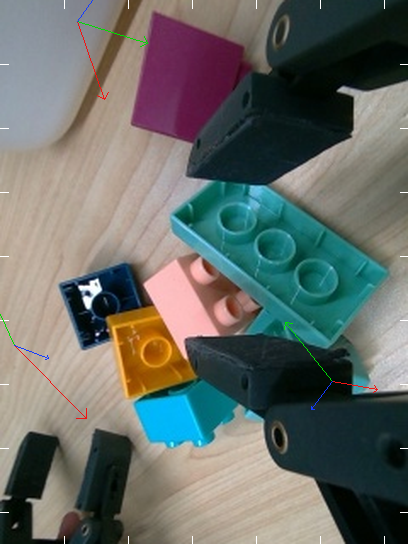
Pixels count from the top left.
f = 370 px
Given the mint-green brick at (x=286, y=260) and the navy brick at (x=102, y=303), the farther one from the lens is the navy brick.
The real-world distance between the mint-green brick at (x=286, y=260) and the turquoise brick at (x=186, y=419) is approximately 7 centimeters.
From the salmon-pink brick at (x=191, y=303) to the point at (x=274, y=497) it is 10 centimeters.
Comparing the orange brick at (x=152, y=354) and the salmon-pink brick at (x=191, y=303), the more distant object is the orange brick.
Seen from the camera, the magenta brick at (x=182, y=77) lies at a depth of 12 centimeters.
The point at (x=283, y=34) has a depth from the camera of 7 centimeters.
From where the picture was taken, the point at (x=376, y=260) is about 12 centimeters away.
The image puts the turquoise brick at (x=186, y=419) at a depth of 14 centimeters.
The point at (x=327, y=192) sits 12 centimeters from the camera.
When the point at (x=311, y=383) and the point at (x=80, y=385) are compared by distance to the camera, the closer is the point at (x=311, y=383).
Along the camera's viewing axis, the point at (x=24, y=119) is 15 centimeters out.
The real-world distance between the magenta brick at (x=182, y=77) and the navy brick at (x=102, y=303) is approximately 10 centimeters.
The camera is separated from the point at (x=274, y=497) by 16 centimeters.
